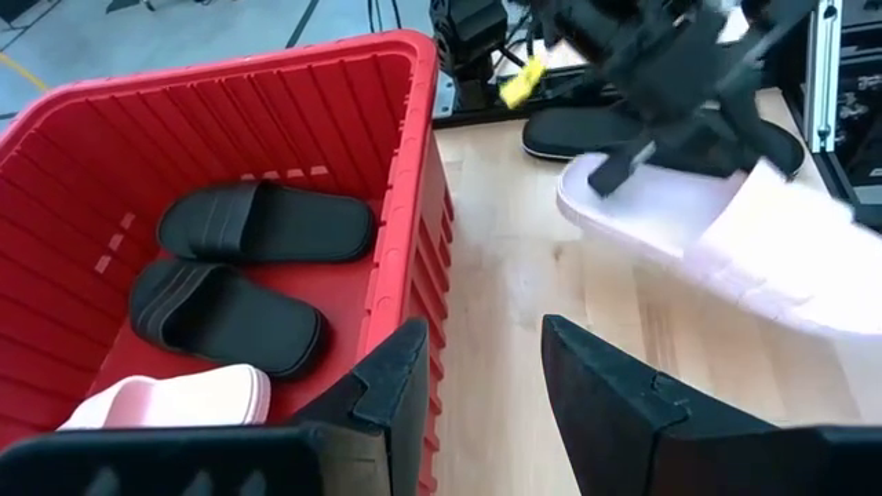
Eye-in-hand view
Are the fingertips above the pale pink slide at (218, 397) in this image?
yes

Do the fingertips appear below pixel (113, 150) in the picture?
yes

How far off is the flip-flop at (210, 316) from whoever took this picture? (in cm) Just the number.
47.1

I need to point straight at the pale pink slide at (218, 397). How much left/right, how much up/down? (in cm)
left: 21.3; down: 20.2

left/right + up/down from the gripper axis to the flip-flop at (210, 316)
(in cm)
left: 26.0; down: 16.9

